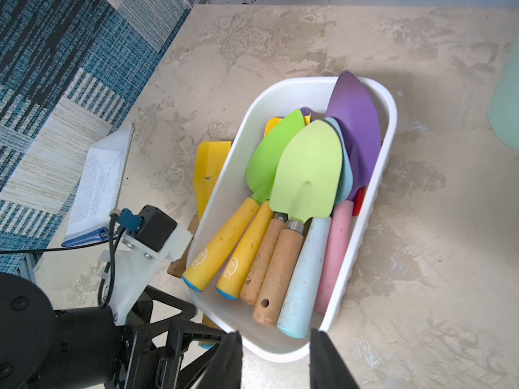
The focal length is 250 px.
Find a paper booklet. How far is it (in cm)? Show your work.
Pixel: (106, 158)
Edge pixels: (84, 243), (113, 132)
Size in the image = sqrt((113 - 84)**2 + (243 - 132)**2) = 115 px
Physical size ~ 24.3 cm
Depth = focal length * physical size / size in the image = 250 * 24.3 / 115 = 52.8 cm
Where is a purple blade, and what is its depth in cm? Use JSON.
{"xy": [352, 108], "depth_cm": 23.4}
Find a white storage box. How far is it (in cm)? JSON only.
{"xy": [293, 94], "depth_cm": 28.2}
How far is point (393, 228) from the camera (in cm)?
24.1
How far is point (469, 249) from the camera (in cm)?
21.1
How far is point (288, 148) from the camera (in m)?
0.265
